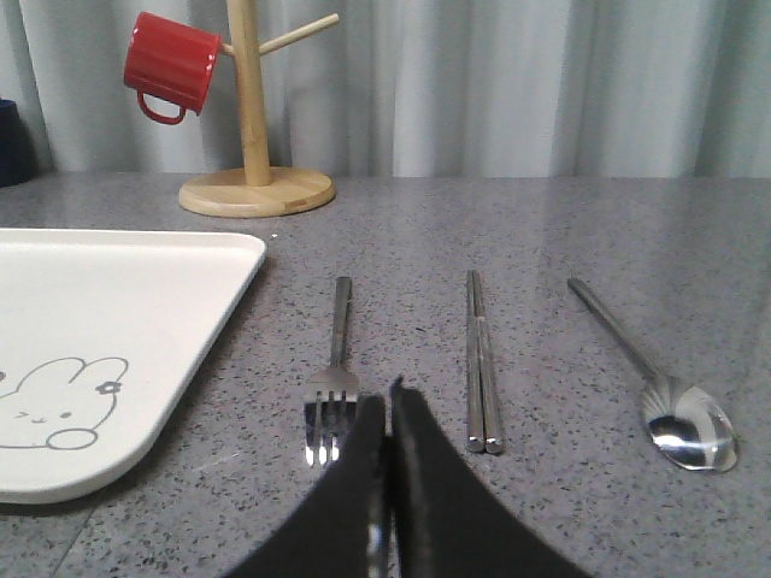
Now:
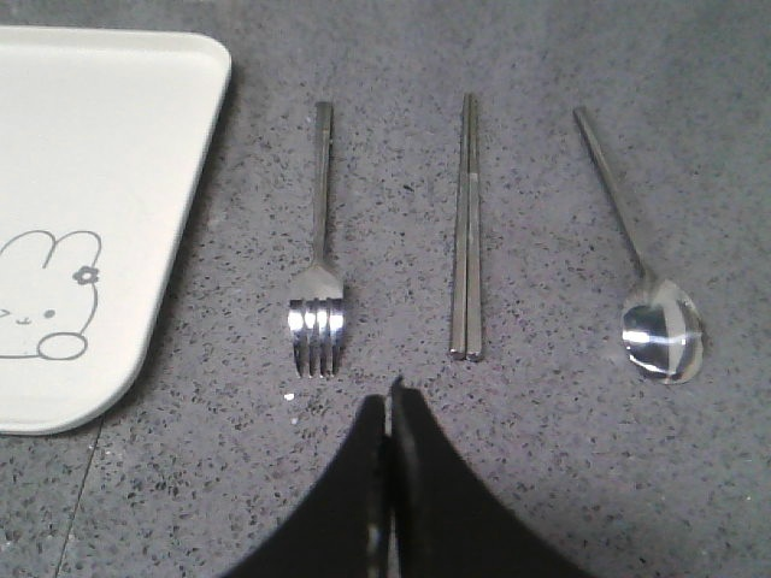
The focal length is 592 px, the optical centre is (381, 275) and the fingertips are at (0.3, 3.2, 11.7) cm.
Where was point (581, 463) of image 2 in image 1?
[625, 542]
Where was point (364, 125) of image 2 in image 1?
[379, 291]
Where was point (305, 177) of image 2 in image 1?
[324, 323]
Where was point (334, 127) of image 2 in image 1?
[352, 292]
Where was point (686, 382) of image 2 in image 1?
[725, 471]
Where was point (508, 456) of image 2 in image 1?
[542, 536]
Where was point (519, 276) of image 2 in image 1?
[534, 389]
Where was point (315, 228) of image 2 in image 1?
[332, 353]
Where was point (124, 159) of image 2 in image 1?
[161, 312]
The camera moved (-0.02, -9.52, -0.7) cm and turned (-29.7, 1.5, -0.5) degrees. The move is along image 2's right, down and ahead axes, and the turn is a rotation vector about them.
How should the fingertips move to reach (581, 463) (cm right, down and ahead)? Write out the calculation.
In image 1: (625, 542)
Lens distortion: small
Without the rotation = (625, 542) rotated by (29.7, -1.5, 0.5) degrees = (586, 220)
Parallax in y = 220 − 463 = -243 px
Pixels from centre = 220 − 275 = -55 px
Depth = (focal length × move down − pixels from centre × move ahead) ÷ parallax = (592 × (-9.52) − (-55) × (-0.7)) ÷ (-243) = (-5635.84 − 38.5) ÷ (-243) = -5674.34 ÷ (-243) = 23.4 cm
Right of the camera = (x − centre x) × depth ÷ focal length = (581 − 381) × 23.4 ÷ 592 = 7.9 cm
Down from the camera = (y − centre y) × depth ÷ focal length = (463 − 275) × 23.4 ÷ 592 = 7.4 cm
From the fingertips = (right, down, depth) − fingertips = (7.9, 7.4, 23.4) − (0.3, 3.2, 11.7) = (7.6, 4.2, 11.7) cm
Between the fingers? no
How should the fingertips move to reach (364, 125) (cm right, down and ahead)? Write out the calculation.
In image 1: (379, 291)
Lens distortion: small
Without the rotation = (379, 291) rotated by (29.7, -1.5, 0.5) degrees = (363, -42)
Parallax in y = -42 − 125 = -167 px
Pixels from centre = -42 − 275 = -317 px
Depth = (focal length × move down − pixels from centre × move ahead) ÷ parallax = (592 × (-9.52) − (-317) × (-0.7)) ÷ (-167) = (-5635.84 − 221.9) ÷ (-167) = -5857.74 ÷ (-167) = 35.1 cm
Right of the camera = (x − centre x) × depth ÷ focal length = (364 − 381) × 35.1 ÷ 592 = -1.0 cm
Down from the camera = (y − centre y) × depth ÷ focal length = (125 − 275) × 35.1 ÷ 592 = -8.9 cm
From the fingertips = (right, down, depth) − fingertips = (-1.0, -8.9, 35.1) − (0.3, 3.2, 11.7) = (-1.3, -12.1, 23.4) cm
Between the fingers? no
